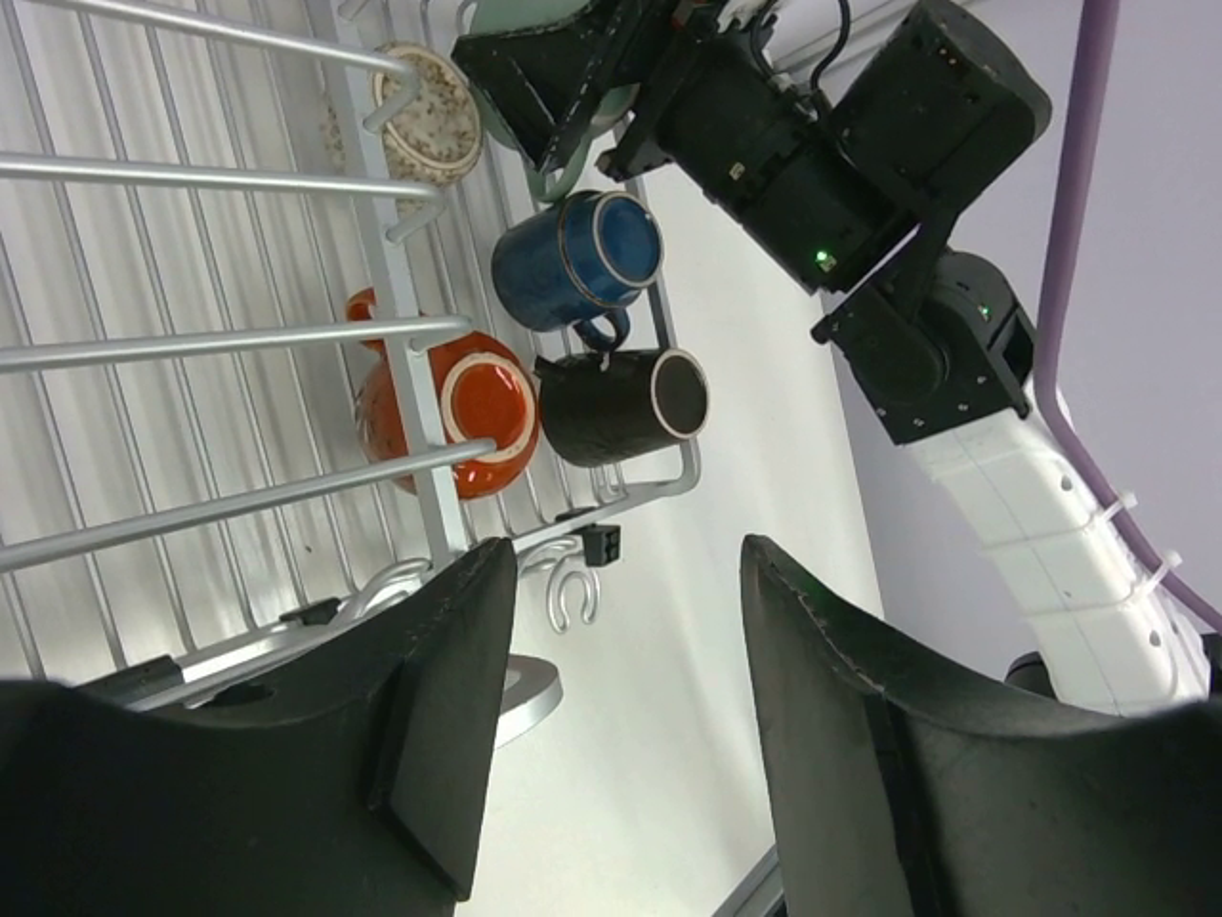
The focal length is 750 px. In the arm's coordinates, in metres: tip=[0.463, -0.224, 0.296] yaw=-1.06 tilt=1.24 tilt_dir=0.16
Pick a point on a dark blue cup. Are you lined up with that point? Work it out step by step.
Dark blue cup: pixel (579, 262)
Going straight down, the gripper lands at: (205, 595)
Error right in the picture ≈ 0.119 m
Error up in the picture ≈ 0.164 m
Picture right, in the arm's axes = (cos(yaw), sin(yaw)) = (cos(-1.06), sin(-1.06)) = (0.489, -0.872)
Picture up, in the arm's axes = (-sin(yaw), cos(yaw)) = (0.872, 0.489)
Move = error right × picture right + error up × picture up = 0.119 × (0.489, -0.872) + 0.164 × (0.872, 0.489) = (0.201, -0.024) m
Target = tip + move = (0.463, -0.224) + (0.201, -0.024) = (0.664, -0.248) m
Distance to move = √(0.201² + (-0.024)²) = 0.202 m
Lined up (within 0.02 m)? 0.202 ≥ 0.02, so no
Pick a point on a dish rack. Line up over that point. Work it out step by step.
Dish rack: pixel (163, 123)
Going straight down, the gripper lands at: (205, 595)
Error right in the picture ≈ -0.047 m
Error up in the picture ≈ 0.214 m
Picture right, in the arm's axes = (cos(yaw), sin(yaw)) = (cos(-1.06), sin(-1.06)) = (0.489, -0.872)
Picture up, in the arm's axes = (-sin(yaw), cos(yaw)) = (0.872, 0.489)
Move = error right × picture right + error up × picture up = -0.047 × (0.489, -0.872) + 0.214 × (0.872, 0.489) = (0.164, 0.146) m
Target = tip + move = (0.463, -0.224) + (0.164, 0.146) = (0.627, -0.078) m
Distance to move = √(0.164² + 0.146²) = 0.220 m
Already lined up (within 0.02 m)? 0.220 ≥ 0.02, so no
